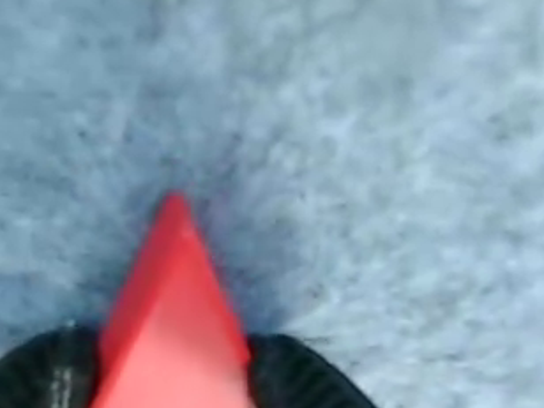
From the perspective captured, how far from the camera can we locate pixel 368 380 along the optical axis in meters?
0.127

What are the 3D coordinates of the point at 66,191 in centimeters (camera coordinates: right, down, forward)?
(-2.7, -0.2, 10.2)

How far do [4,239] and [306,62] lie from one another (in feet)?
0.154

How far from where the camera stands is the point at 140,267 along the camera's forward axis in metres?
0.106

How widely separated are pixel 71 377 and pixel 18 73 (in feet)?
0.134

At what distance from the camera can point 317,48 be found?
0.094 metres

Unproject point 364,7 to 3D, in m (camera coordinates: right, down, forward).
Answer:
(0.010, -0.022, 0.092)

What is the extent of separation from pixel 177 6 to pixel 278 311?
0.159 ft

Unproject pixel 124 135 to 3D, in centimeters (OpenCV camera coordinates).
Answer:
(-1.8, -0.9, 9.8)

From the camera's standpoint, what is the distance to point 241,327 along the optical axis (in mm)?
113

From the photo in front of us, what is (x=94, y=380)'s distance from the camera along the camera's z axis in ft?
0.357

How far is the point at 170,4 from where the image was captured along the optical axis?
8.9 cm

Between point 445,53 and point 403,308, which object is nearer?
point 445,53

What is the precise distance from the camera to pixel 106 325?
0.111 metres

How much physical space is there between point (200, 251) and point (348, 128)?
0.97 inches

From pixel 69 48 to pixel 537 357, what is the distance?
0.085 m

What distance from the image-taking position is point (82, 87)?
94mm

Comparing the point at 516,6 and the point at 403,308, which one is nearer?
the point at 516,6

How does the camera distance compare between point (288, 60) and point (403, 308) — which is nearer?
point (288, 60)

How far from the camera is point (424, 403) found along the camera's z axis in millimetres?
132

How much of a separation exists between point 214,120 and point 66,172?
0.067 ft
